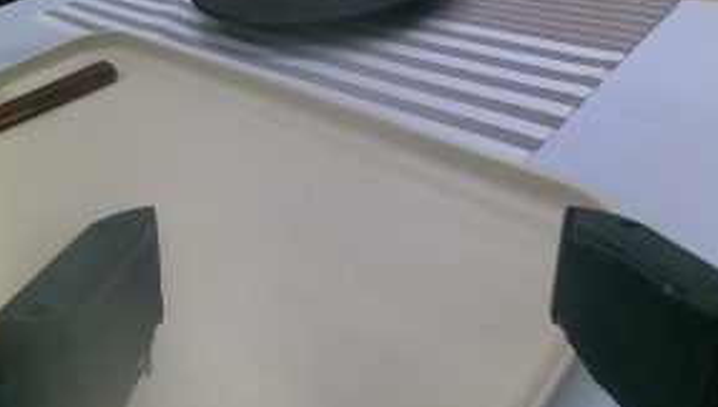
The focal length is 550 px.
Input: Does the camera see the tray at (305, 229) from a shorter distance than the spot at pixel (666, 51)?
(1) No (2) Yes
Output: (2) Yes
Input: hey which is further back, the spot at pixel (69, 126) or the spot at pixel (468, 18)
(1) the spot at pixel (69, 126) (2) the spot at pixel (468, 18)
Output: (2) the spot at pixel (468, 18)
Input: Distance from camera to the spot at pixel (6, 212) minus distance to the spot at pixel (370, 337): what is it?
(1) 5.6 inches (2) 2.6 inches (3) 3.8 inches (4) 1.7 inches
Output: (2) 2.6 inches
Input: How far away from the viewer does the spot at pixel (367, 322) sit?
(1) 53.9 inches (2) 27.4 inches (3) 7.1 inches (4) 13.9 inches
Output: (3) 7.1 inches
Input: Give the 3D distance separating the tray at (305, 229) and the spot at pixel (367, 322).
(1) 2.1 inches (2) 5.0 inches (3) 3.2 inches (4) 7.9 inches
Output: (1) 2.1 inches
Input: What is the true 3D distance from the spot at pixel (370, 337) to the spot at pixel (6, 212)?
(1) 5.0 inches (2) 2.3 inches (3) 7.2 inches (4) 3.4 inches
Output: (3) 7.2 inches
